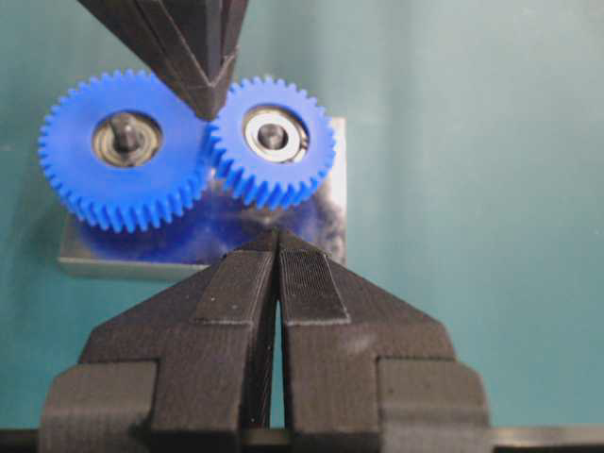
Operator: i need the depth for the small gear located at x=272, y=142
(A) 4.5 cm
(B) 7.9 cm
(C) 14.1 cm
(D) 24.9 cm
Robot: D
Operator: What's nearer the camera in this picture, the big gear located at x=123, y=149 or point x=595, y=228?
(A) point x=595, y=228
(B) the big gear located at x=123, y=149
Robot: B
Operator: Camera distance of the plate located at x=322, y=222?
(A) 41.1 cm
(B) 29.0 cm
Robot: B
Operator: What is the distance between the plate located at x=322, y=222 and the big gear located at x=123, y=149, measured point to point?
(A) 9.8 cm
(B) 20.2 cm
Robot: A
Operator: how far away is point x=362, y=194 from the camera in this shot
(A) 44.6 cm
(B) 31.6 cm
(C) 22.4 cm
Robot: B
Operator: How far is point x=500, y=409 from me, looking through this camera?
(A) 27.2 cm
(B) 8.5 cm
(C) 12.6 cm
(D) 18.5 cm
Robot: A
